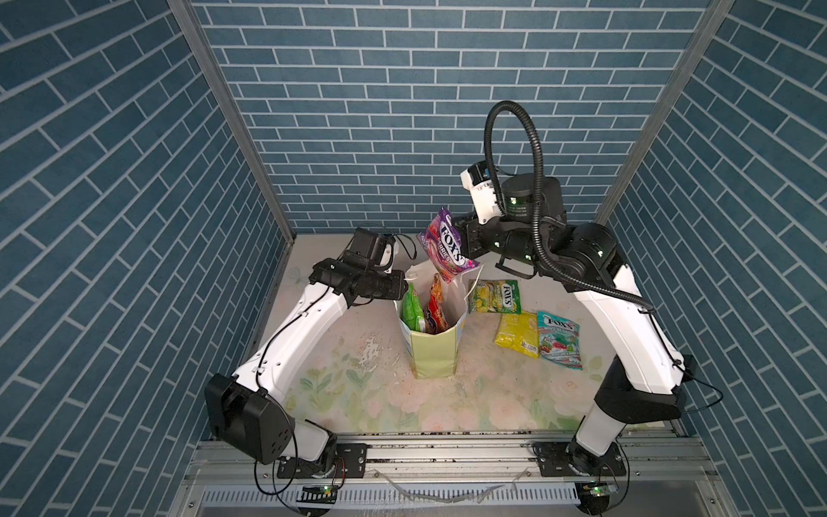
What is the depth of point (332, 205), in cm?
115.9
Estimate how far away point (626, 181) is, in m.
1.068
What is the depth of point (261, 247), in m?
1.078
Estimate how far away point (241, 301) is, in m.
0.957
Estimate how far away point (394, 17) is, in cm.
73.1
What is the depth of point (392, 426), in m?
0.806
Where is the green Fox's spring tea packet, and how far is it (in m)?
(494, 296), 1.011 m
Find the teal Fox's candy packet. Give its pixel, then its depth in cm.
(560, 338), 90.8 cm
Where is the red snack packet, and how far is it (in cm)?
(433, 319), 85.4 cm
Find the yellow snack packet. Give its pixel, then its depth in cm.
(520, 331), 94.3 cm
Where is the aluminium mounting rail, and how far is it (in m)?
(411, 478), 0.736 m
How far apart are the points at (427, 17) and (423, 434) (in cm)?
101.2
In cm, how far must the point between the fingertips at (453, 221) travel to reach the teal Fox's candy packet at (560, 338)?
53.8
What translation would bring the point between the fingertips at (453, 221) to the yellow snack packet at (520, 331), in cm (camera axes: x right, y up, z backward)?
22.4, -28.4, -34.2
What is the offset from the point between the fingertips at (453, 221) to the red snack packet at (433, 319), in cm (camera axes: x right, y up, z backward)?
-3.3, -23.1, -25.3
